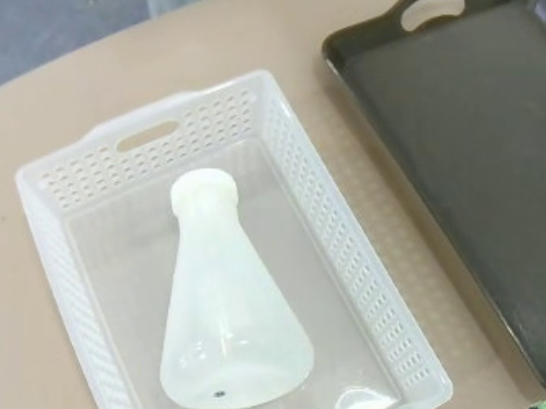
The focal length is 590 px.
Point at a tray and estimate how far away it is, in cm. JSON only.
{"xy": [95, 198], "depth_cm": 46.5}
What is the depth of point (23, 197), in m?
0.388
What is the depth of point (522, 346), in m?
0.445
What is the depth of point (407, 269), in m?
0.489
